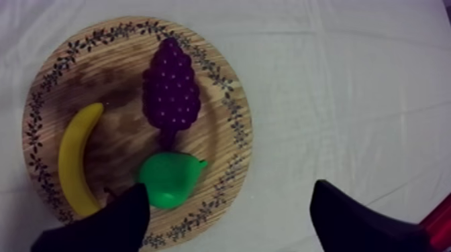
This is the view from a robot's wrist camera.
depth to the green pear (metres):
0.31
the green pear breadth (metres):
0.07
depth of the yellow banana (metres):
0.28
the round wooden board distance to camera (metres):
0.29
